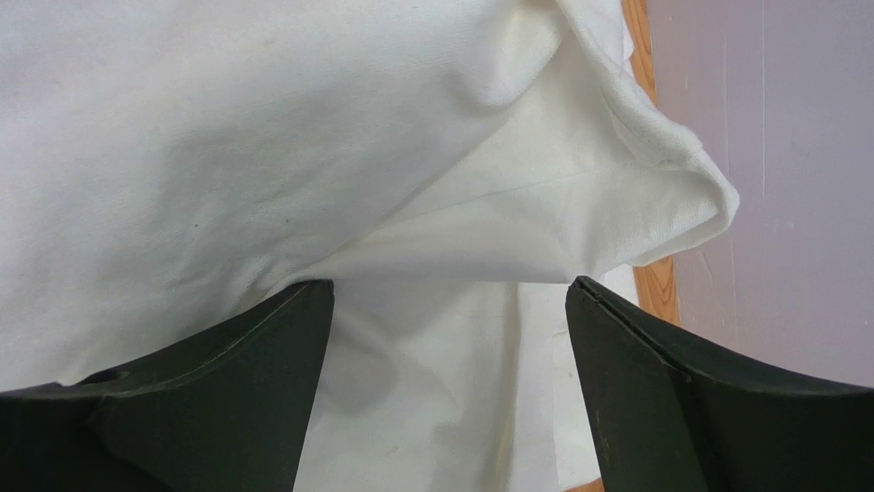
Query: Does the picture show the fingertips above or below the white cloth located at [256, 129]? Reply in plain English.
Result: In the picture, the fingertips are below the white cloth located at [256, 129].
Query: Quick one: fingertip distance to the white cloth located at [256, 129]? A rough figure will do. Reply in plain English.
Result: It's 70 mm.
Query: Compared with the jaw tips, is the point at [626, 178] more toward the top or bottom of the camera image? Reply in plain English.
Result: The point at [626, 178] is nearer the top of the camera image than the jaw tips.
